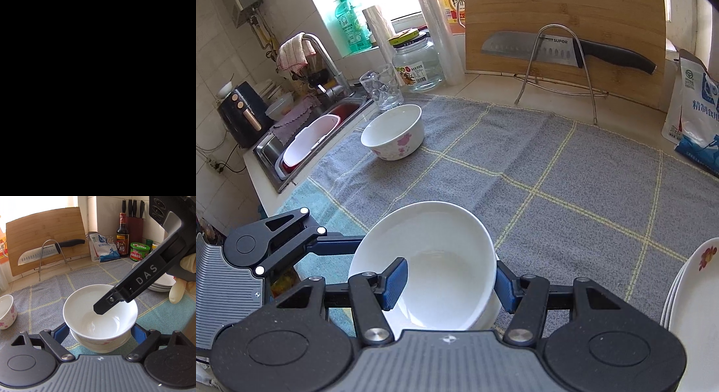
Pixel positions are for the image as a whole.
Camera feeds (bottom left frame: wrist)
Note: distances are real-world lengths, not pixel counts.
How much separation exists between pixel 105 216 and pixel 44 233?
35.4 centimetres

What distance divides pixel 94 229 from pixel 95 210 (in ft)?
0.38

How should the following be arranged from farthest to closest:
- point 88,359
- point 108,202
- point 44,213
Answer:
1. point 108,202
2. point 44,213
3. point 88,359

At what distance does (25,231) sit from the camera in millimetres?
341

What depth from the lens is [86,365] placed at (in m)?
0.05

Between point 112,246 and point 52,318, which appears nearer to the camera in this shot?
point 52,318

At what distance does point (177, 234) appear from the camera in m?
0.07

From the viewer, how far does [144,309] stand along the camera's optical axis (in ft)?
0.92

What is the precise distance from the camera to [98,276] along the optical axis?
0.43m

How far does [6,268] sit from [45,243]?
22.6cm

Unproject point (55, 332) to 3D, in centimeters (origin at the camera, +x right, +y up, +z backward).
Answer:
(-4.3, -3.9, -10.5)

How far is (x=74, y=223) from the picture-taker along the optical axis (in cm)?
43.9

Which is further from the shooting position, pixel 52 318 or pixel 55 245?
pixel 55 245

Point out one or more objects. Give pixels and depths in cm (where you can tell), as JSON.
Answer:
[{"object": "salt bag", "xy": [105, 249], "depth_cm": 53.2}, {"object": "smaller flowered bowl", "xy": [1, 312]}, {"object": "large white bowl", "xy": [100, 316]}, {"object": "cutting board", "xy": [47, 226], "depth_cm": 38.5}, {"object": "wire stand", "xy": [52, 251]}]

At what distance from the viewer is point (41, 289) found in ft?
1.23

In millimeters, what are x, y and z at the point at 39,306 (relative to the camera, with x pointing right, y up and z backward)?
(-176, -37, -309)

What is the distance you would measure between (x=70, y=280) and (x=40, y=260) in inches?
5.90

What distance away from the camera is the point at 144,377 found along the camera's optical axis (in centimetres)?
4.2
